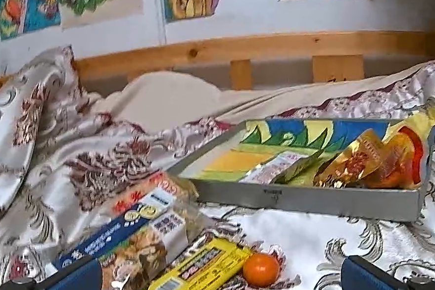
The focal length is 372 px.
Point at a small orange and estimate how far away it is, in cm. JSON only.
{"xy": [261, 268], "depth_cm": 33.0}
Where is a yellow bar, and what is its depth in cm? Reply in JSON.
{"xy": [197, 274], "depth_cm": 33.8}
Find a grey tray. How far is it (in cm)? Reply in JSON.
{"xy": [296, 197], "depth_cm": 40.4}
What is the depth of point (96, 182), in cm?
56.2
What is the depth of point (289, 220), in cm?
39.8
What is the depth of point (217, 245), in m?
0.374
